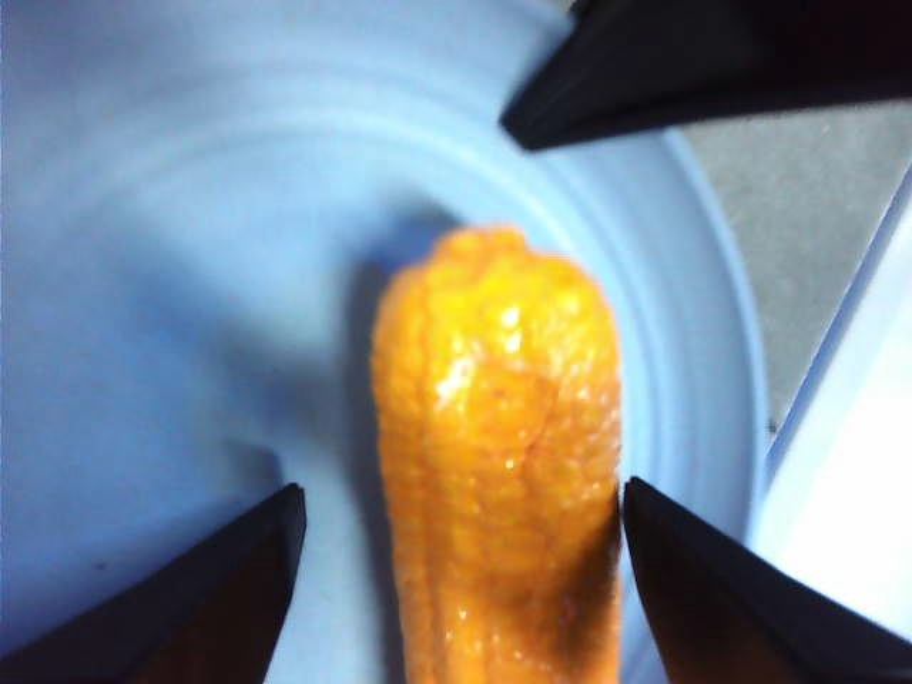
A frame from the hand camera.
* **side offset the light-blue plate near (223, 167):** left by 2.3 inches
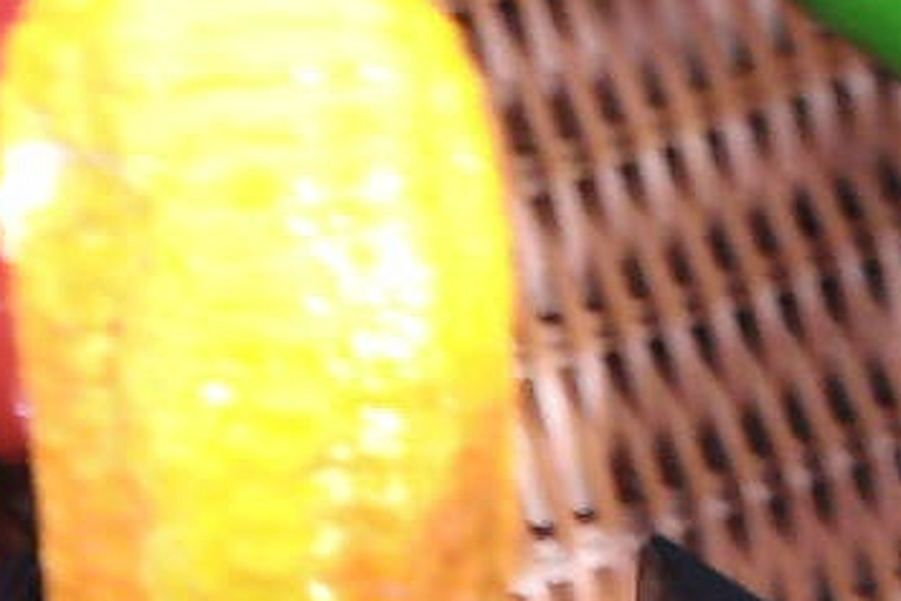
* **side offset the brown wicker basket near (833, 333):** right by 2.3 inches
